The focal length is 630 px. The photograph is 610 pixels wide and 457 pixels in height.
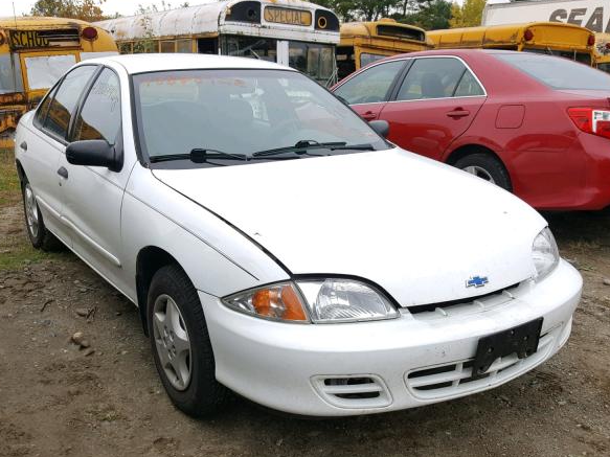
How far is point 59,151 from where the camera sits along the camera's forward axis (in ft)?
13.0

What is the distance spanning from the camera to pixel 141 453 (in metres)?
2.47

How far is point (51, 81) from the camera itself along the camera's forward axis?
9960mm

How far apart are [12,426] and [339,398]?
4.83 feet

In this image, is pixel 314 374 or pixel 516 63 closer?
pixel 314 374

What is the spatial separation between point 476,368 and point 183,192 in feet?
4.59

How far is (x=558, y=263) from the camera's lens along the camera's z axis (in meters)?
2.85

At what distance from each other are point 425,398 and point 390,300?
1.26 ft

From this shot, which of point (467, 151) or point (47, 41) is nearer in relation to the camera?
point (467, 151)

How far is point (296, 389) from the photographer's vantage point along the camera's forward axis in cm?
219

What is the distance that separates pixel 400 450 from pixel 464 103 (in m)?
3.50

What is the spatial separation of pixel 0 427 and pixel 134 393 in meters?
0.57

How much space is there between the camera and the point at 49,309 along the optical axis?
389 cm

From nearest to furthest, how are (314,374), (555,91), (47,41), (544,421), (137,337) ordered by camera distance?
(314,374)
(544,421)
(137,337)
(555,91)
(47,41)

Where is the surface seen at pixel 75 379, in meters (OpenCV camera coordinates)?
(-1.12, 0.74, 3.05)

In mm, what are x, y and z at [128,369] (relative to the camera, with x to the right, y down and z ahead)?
(-894, 714, 3146)

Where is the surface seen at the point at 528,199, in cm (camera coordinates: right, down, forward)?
(172, -22, 482)

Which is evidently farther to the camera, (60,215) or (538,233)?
(60,215)

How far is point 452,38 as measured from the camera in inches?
474

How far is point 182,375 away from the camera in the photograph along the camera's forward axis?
265 centimetres

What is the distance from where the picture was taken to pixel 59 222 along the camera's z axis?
161 inches

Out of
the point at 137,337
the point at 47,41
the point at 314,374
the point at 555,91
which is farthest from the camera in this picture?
the point at 47,41

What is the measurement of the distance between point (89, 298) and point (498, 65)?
368 centimetres
